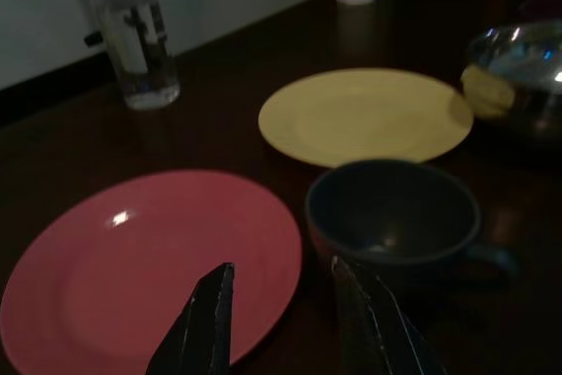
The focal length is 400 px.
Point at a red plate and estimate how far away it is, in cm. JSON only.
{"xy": [101, 286], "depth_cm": 27.7}
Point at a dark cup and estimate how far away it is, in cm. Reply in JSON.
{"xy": [402, 218], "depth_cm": 26.1}
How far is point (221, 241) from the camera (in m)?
0.30
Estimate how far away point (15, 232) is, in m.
0.34
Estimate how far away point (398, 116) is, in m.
0.41
